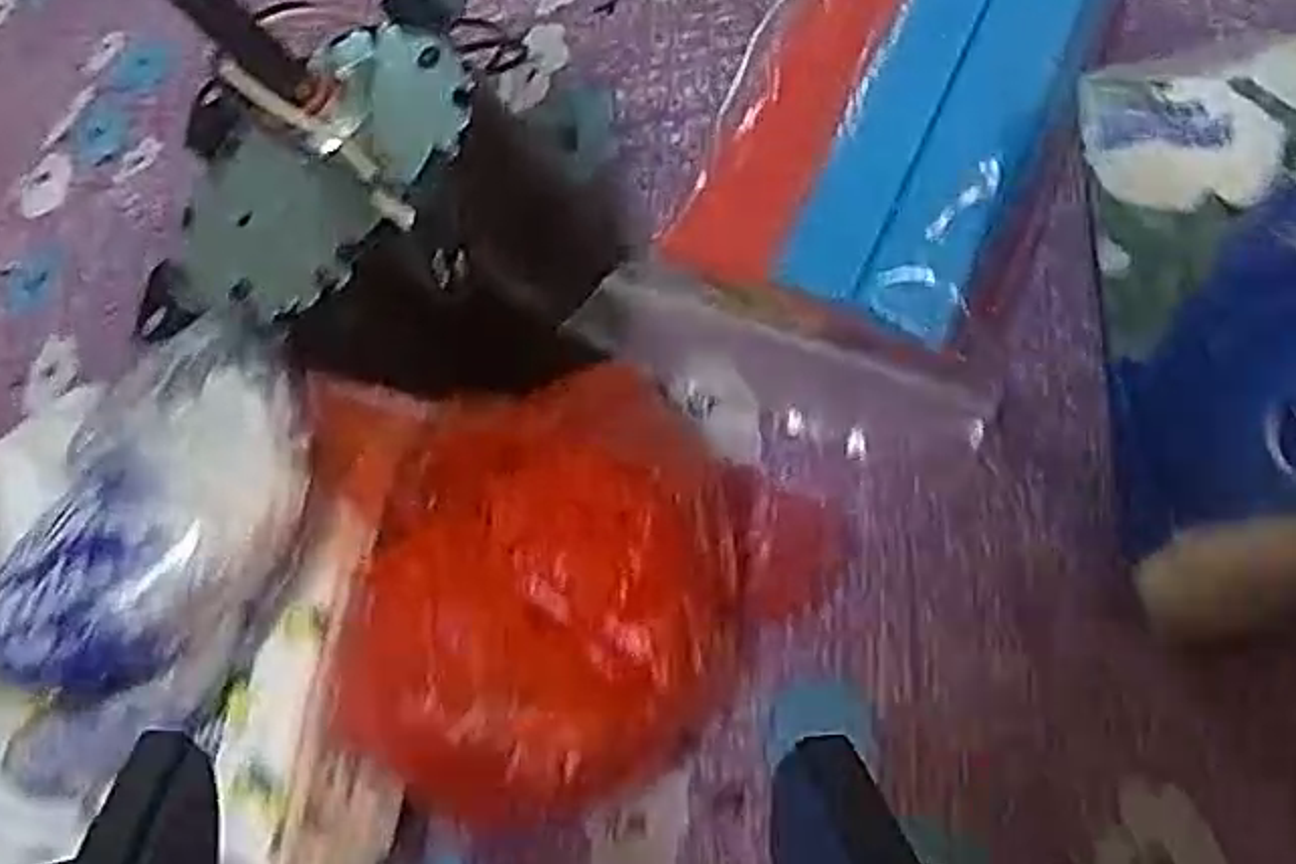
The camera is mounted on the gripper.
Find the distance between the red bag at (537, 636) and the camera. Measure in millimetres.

157 mm

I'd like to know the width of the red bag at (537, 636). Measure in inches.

2.6 in

